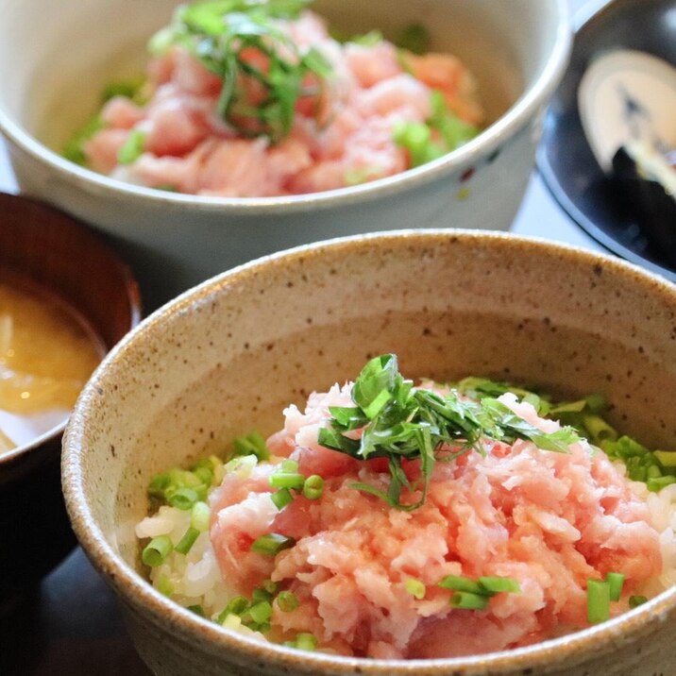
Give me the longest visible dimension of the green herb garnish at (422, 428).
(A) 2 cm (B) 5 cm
(B) 5 cm

